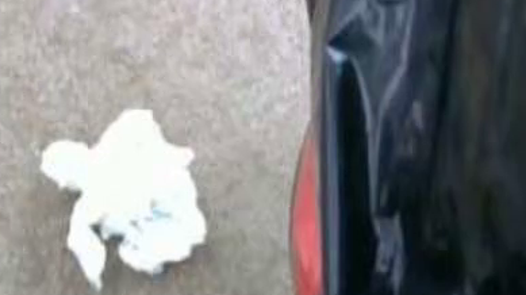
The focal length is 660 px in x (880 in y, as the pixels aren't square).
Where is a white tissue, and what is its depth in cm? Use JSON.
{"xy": [133, 182], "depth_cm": 38.5}
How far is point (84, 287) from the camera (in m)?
0.374
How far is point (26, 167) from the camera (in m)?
0.388
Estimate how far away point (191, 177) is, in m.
0.432
